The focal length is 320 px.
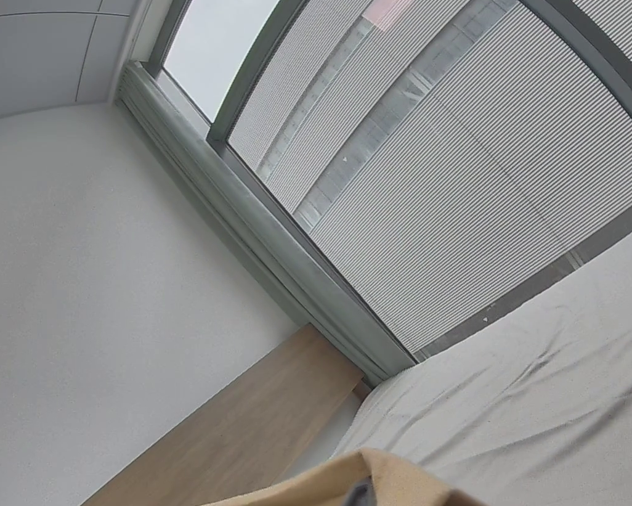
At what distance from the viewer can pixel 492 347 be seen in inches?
33.71

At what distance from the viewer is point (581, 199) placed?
0.870 m

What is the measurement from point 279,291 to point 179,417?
2.487ft

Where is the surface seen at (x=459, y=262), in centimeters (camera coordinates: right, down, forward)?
(56.7, 2.5, 119.5)

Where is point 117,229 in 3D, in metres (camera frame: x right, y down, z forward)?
(-0.965, -0.139, 1.488)

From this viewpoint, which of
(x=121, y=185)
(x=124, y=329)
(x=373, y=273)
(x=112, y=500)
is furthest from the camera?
(x=121, y=185)

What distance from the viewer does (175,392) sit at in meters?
1.119

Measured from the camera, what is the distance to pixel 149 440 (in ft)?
3.129

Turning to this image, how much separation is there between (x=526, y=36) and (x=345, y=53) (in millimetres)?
713

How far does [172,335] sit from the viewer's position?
127.9cm

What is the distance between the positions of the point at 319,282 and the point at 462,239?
0.655 m

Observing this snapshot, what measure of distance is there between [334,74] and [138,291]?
4.081 feet

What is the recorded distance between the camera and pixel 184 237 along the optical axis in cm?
165.7

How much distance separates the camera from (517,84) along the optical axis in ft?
3.034

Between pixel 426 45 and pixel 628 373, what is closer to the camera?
pixel 628 373

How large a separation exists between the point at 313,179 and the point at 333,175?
0.384 ft

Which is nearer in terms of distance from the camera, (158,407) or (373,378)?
(158,407)

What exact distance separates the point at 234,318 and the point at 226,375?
292 millimetres

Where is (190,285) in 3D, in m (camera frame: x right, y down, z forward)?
(-0.595, 0.139, 1.488)

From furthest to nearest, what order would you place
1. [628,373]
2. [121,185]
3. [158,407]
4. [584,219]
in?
1. [121,185]
2. [158,407]
3. [584,219]
4. [628,373]

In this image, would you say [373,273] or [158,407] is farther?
[373,273]

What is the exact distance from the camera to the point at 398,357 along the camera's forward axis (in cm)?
138.1

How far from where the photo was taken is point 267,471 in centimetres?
99.6
